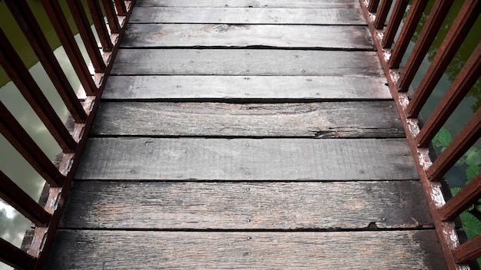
Depth of the spot at (210, 130) from the viewer in meters?
2.23 metres

Depth of the vertical railing baluster at (452, 98) from the viewer in meters?
1.88 metres

Depth of the weathered wood plank at (246, 205) from the viewer in meters?
2.01 metres

Depth of the spot at (174, 153) from the viewer in meters?
2.14 metres

